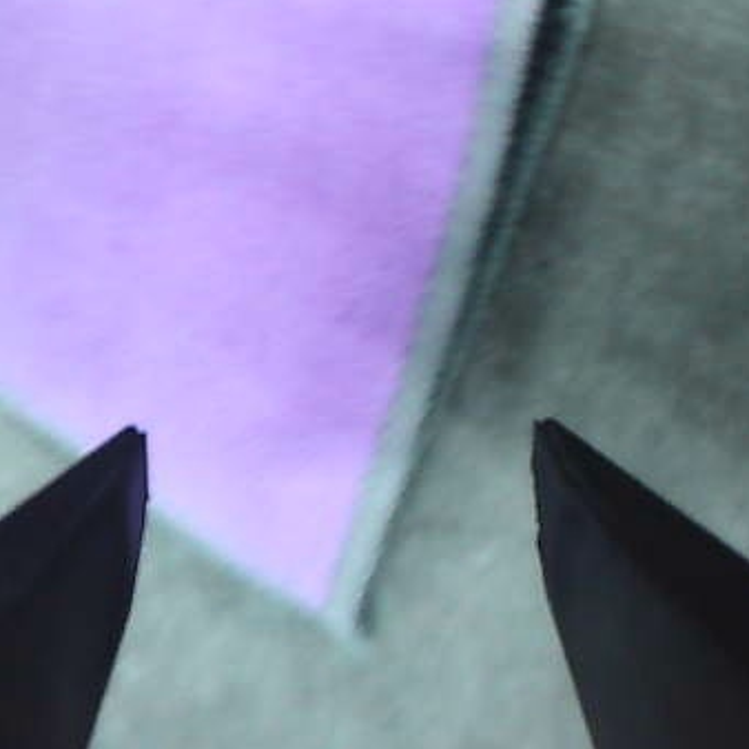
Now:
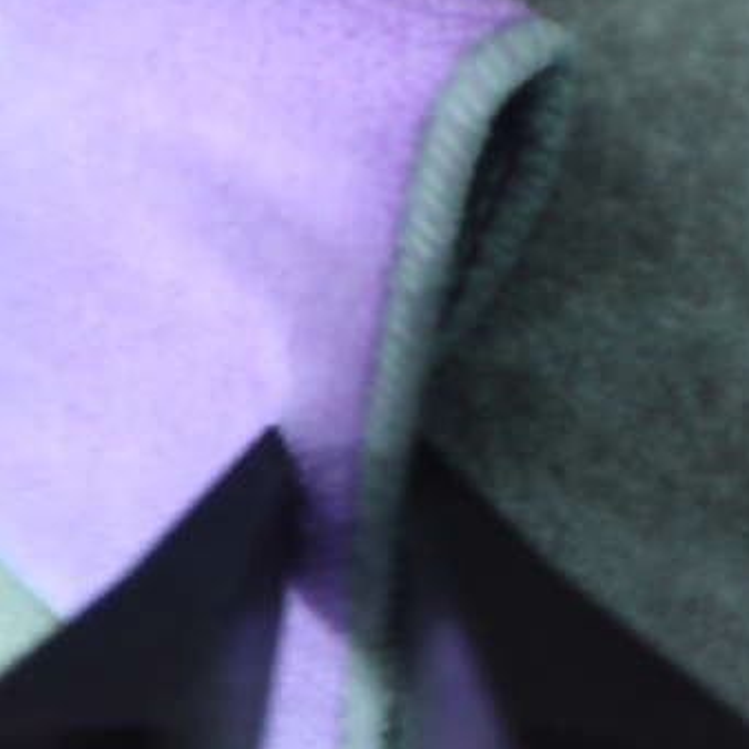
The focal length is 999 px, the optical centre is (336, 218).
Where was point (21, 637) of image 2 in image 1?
[10, 474]
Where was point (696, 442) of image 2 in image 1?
[644, 232]
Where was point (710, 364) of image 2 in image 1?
[659, 178]
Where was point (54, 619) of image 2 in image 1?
[50, 451]
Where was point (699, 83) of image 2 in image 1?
out of view
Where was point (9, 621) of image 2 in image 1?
out of view
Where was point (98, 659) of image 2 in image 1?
on the gripper
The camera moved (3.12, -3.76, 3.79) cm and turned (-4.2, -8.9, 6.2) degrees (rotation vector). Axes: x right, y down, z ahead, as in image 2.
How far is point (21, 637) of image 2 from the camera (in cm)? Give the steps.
Match in image 1: (10, 474)
Lens distortion: small
Without the rotation = (10, 474) rotated by (4.2, 8.9, -6.2) degrees = (202, 413)
Shift in y = 413 - 637 = -224 px
Pixels from centre = 413 - 218 = 195 px
Depth = (focal length · move down - pixels from centre · move ahead) / shift = (999 · (-3.76) - 195 · 3.79) / (-224) = (-3756.24 - 739.05) / (-224) = -4495.29 / (-224) = 20.1 cm
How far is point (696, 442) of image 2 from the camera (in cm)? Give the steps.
Match in image 1: (644, 232)
Lens distortion: small
Without the rotation = (644, 232) rotated by (4.2, 8.9, -6.2) degrees = (821, 113)
Shift in y = 113 - 442 = -329 px
Pixels from centre = 113 - 218 = -105 px
Depth = (focal length · move down - pixels from centre · move ahead) / shift = (999 · (-3.76) - (-105) · 3.79) / (-329) = (-3756.24 - (-397.95)) / (-329) = -3358.29 / (-329) = 10.2 cm
